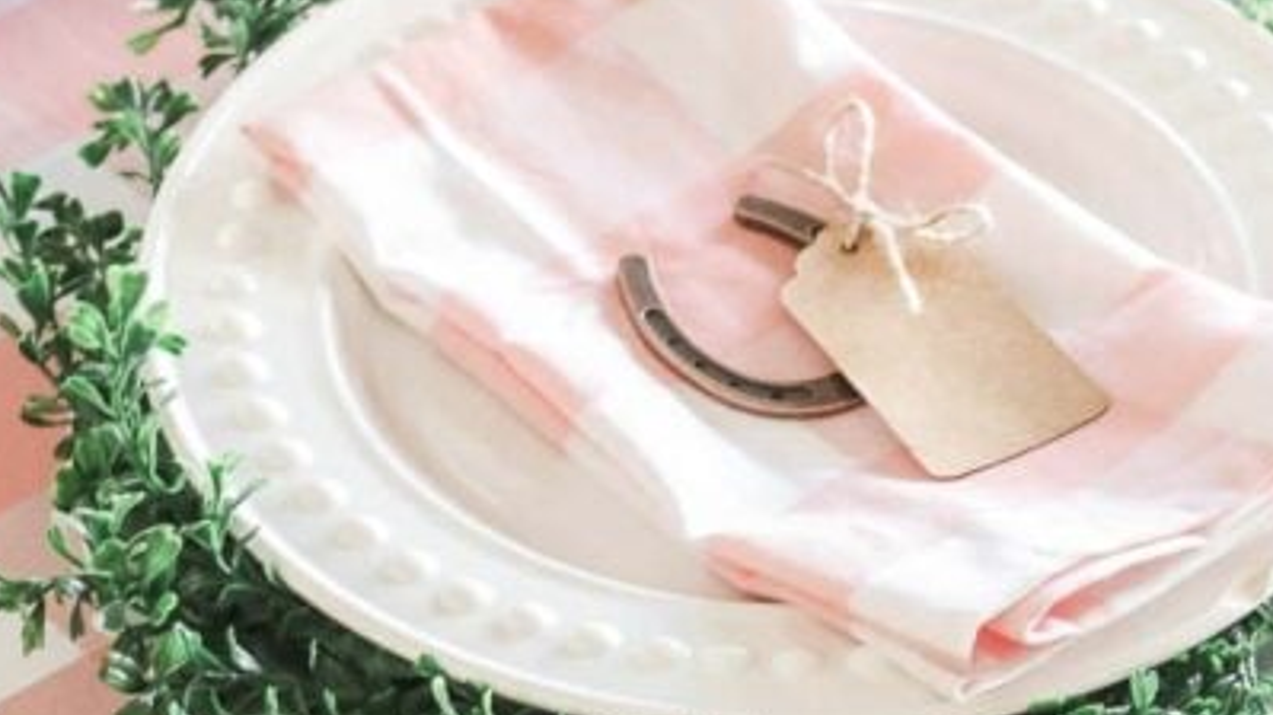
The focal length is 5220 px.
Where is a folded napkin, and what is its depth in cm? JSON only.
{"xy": [658, 177], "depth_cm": 116.1}
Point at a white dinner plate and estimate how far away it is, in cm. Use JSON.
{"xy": [547, 521], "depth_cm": 109.0}
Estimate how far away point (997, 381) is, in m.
1.100
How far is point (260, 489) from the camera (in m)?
1.079
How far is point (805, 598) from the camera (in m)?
1.048
